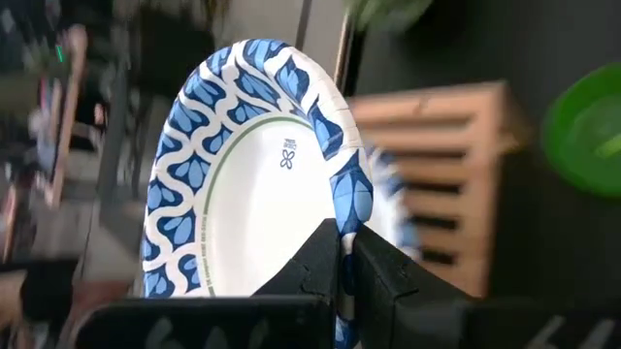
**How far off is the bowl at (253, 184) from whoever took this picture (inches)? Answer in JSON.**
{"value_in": 7.5}

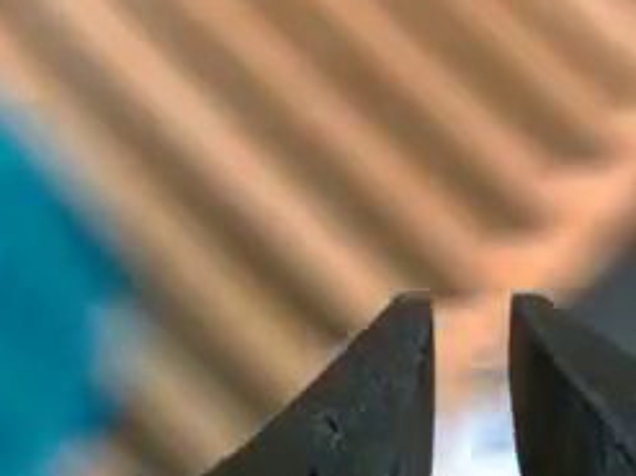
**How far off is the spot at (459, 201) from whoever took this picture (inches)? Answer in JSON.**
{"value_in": 9.4}

